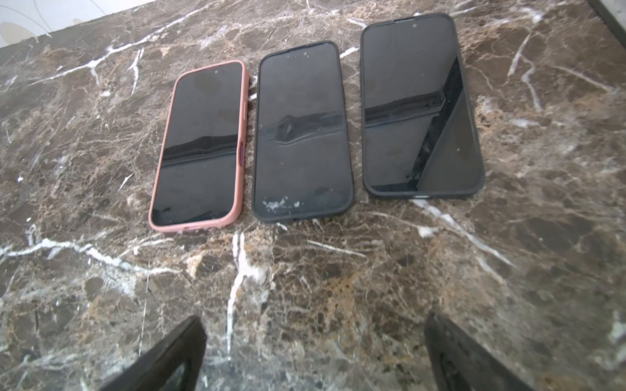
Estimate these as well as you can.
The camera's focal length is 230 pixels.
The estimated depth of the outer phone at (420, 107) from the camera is 17cm.
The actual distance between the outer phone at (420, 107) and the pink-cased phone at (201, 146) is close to 17cm.
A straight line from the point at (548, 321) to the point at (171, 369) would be 17cm long.
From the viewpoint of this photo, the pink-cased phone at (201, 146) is 19cm away.
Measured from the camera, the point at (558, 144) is 14cm away.
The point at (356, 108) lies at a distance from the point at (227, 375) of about 19cm.
